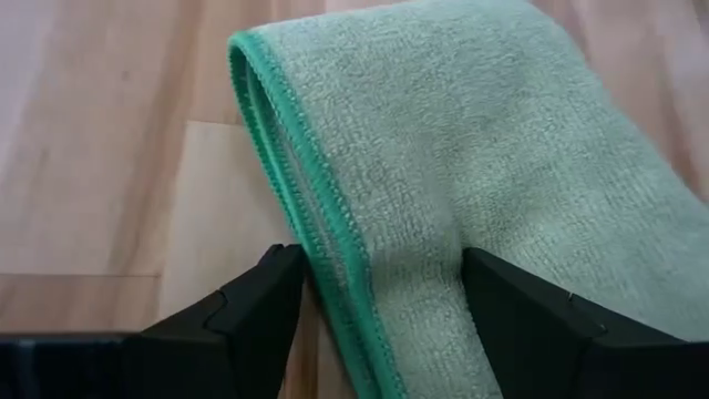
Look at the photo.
In the actual world, the spot at (675,236) is how far from the spot at (221,275)? Roughly is fine.
Answer: About 139 mm.
From where this photo was taken, how far away is the spot at (221,275)? Roughly is fine.
Answer: Estimated at 91 mm.
Along the viewing direction, how far away is the spot at (431,341)? Roughly is fine.
Answer: Around 91 mm.
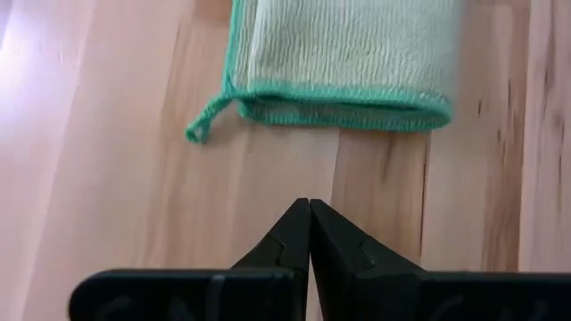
In the actual world, the spot at (300,17) is how far from the spot at (166,234)? Roughly is fine.
Answer: About 108 mm.
From where this photo was taken, how far away is the spot at (555,62)? Roughly is fine.
Answer: Estimated at 135 mm.
Along the viewing direction, how far away is the spot at (310,16)? Roughly is fine.
Answer: Around 113 mm.
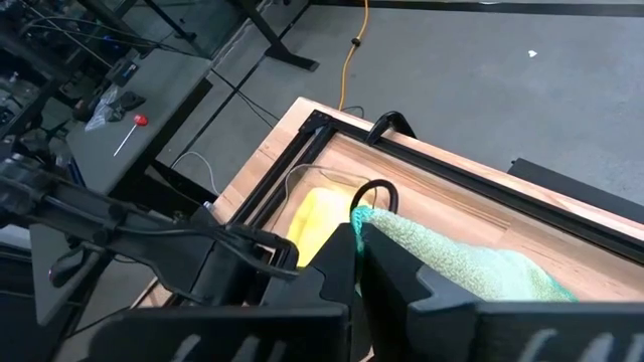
In the actual world, the spot at (325,259) is how far from the spot at (360,99)? Roughly is fine.
Answer: About 2143 mm.
From where this photo was taken, how far away is the spot at (591,79)? Roughly is fine.
Answer: Estimated at 1401 mm.
Along the viewing direction, how far away is the spot at (106,166)? Roughly is fine.
Answer: Around 837 mm.
